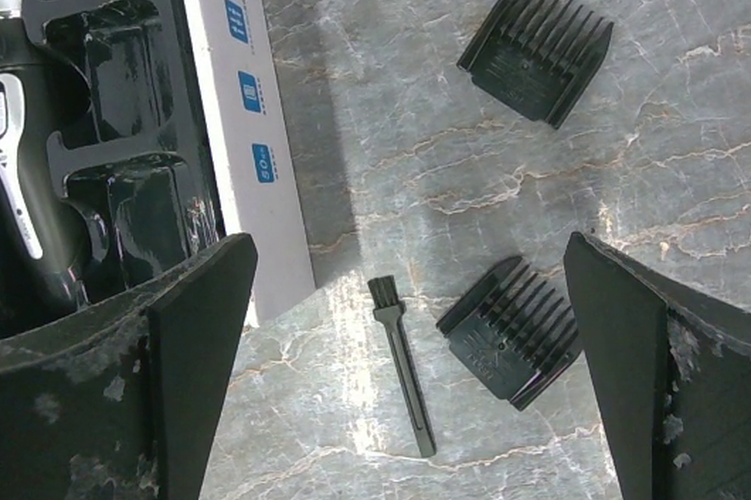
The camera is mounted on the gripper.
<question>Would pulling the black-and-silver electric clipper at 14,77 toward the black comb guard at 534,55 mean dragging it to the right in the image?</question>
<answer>yes</answer>
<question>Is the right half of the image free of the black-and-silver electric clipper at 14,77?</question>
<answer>yes</answer>
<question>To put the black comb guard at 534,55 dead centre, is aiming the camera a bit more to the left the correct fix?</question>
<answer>no</answer>
